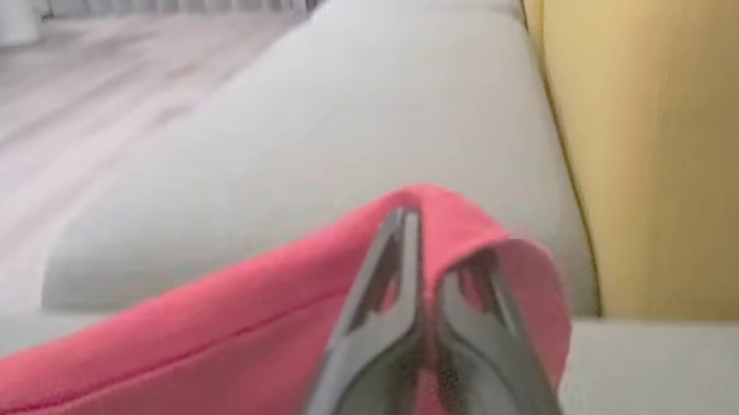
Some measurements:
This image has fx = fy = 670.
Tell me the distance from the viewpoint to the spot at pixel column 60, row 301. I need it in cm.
69.5cm from the camera.
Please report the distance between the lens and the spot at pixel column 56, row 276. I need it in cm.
About 70.0cm.
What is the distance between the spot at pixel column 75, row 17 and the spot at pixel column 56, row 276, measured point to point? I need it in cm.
Looks like 390.3cm.
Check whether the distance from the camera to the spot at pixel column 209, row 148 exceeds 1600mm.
no
